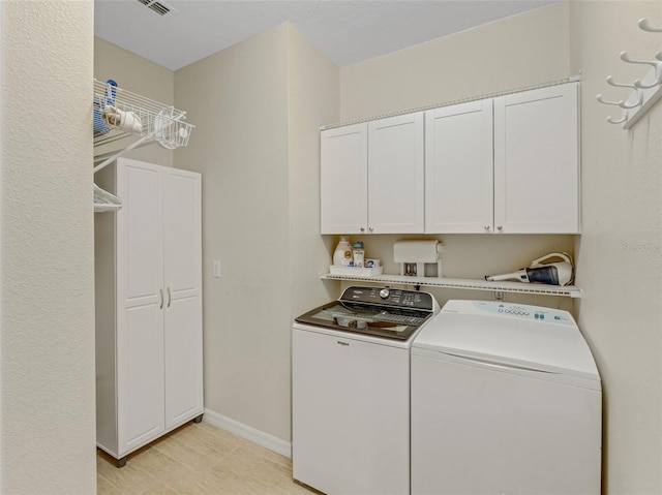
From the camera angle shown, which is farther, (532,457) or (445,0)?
(445,0)

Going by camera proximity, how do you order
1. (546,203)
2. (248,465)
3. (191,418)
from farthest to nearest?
(191,418), (248,465), (546,203)

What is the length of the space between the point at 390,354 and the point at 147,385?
1.55 metres

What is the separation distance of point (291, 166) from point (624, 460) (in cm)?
194

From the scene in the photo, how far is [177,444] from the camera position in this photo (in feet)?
7.04

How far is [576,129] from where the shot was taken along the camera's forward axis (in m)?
1.60

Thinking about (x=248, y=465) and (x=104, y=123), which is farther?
(x=248, y=465)

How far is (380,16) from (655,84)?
1.72 meters

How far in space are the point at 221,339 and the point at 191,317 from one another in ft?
0.87

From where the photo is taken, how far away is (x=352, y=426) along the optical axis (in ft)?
5.40

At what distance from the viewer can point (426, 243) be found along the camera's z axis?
214cm

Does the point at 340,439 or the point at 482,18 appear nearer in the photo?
the point at 340,439

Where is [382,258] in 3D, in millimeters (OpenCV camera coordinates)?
(382, 85, 2426)

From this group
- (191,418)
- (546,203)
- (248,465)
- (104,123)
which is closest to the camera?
(104,123)

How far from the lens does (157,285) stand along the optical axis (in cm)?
210

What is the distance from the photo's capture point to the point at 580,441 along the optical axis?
1.18 meters

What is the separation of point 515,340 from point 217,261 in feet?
6.28

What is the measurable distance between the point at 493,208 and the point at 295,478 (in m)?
1.89

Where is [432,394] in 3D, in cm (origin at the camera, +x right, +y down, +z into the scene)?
(45, 65, 144)

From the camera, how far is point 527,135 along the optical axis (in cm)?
171

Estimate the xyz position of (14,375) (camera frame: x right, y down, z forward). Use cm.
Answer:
(-69, 28, 71)

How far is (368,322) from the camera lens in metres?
1.77

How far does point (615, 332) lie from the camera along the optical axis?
107 centimetres
